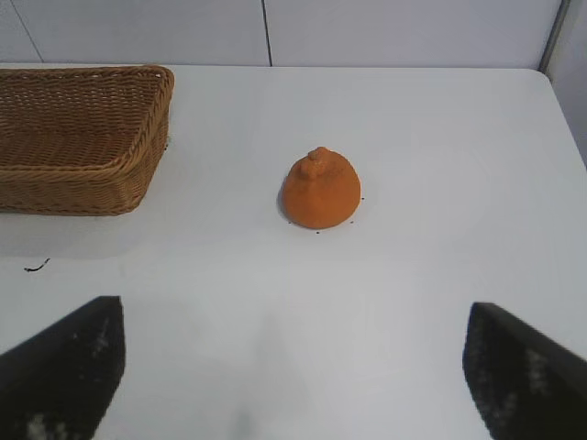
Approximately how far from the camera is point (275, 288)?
41.5 cm

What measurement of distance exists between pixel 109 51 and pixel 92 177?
36.5 centimetres

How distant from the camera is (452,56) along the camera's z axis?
65.3cm

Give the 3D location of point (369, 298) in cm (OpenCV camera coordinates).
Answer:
(6.2, 7.6, 40.3)

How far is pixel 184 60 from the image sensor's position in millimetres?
707

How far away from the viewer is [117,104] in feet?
1.849

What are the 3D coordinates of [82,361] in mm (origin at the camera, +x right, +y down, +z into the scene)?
(-45, 32, 99)

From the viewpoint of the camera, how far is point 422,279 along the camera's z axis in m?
0.413

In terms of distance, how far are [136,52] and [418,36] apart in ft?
1.343

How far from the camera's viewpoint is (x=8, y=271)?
0.449 metres

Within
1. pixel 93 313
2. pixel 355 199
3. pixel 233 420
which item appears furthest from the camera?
pixel 355 199

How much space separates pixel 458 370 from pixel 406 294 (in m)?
0.073

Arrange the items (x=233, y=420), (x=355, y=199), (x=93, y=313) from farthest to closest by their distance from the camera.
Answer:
(x=355, y=199), (x=233, y=420), (x=93, y=313)

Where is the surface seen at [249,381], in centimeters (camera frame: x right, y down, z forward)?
(-3.6, 13.0, 35.8)

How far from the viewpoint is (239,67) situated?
68.8 cm

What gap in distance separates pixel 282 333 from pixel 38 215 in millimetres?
297

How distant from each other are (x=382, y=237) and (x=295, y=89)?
283 mm

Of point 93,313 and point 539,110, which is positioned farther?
point 539,110

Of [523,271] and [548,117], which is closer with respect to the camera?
[523,271]

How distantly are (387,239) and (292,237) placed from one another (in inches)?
3.59

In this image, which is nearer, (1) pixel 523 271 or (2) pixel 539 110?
(1) pixel 523 271

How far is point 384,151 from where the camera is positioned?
539mm

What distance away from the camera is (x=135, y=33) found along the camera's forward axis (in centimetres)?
68.4
